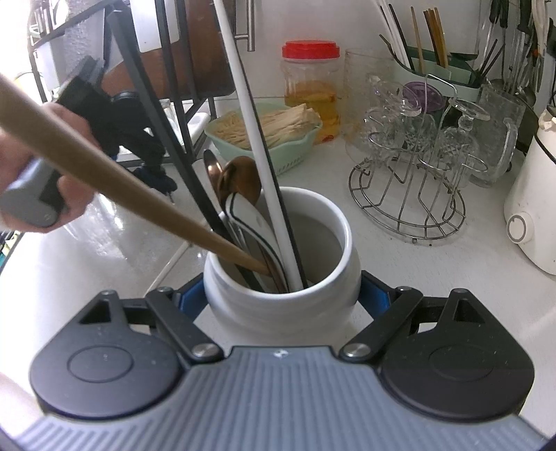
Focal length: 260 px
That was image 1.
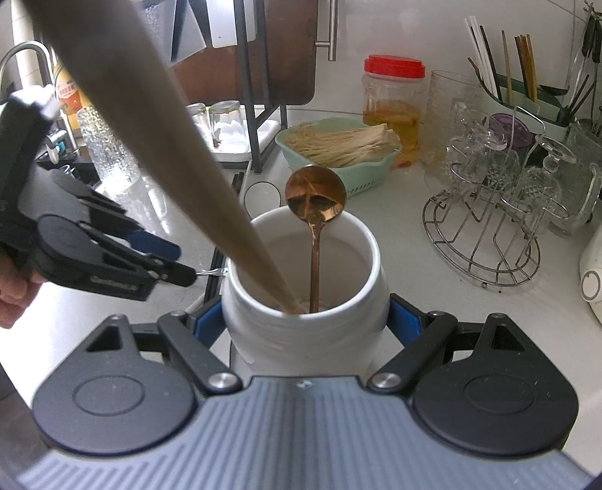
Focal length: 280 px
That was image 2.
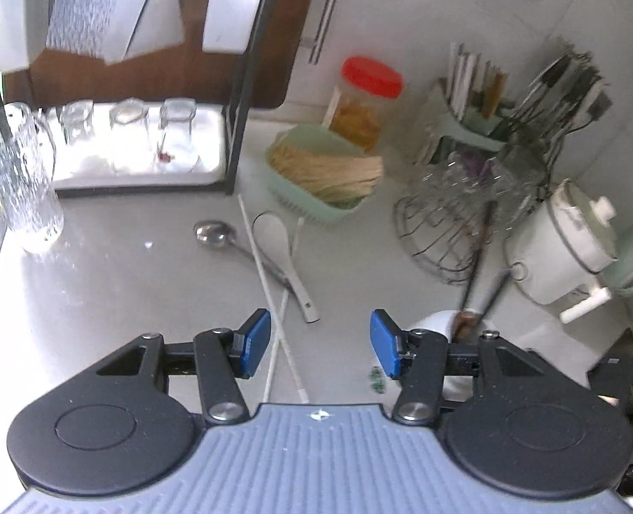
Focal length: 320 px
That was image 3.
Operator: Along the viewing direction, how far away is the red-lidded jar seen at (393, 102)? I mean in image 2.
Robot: 36.6 cm.
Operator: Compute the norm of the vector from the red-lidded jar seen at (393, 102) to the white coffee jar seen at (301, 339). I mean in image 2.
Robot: 37.8 cm.
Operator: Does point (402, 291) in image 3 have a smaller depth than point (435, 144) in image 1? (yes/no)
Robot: No.
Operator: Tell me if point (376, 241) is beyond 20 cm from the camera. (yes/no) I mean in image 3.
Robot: Yes.
